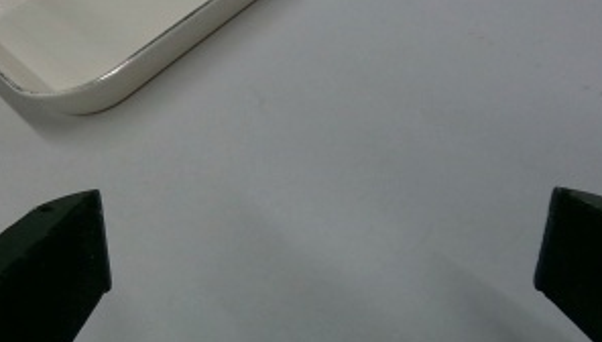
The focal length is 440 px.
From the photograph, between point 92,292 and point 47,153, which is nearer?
point 92,292

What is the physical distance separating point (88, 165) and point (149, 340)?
0.236ft

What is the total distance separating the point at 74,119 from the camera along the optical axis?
0.173 metres

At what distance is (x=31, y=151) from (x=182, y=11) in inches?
3.57

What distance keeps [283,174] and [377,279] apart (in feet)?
0.152

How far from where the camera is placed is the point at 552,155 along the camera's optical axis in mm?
141

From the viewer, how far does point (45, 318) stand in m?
0.066

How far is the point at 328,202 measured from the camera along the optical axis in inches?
5.47

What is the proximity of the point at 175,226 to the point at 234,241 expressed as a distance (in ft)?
0.068

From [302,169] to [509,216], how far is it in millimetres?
64

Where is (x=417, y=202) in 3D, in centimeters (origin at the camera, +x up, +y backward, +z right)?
(-1.0, -13.6, 3.5)

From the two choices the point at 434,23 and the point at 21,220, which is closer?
the point at 21,220

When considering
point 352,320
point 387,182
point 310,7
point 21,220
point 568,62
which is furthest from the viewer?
point 310,7

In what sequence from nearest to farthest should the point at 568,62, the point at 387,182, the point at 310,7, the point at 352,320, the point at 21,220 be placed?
1. the point at 21,220
2. the point at 352,320
3. the point at 387,182
4. the point at 568,62
5. the point at 310,7

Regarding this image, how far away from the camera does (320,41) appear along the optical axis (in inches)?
7.23

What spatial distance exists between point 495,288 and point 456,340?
1.8 centimetres

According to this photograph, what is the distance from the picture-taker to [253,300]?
12.3cm

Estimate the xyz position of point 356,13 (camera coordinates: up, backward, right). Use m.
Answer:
(0.068, -0.192, 0.024)

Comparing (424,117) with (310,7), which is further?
(310,7)

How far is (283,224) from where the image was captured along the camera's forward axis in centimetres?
13.6

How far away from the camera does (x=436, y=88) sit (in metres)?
0.162

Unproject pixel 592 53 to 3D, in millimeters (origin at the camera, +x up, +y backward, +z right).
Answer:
(42, -165, 106)

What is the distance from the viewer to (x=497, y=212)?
0.132 m
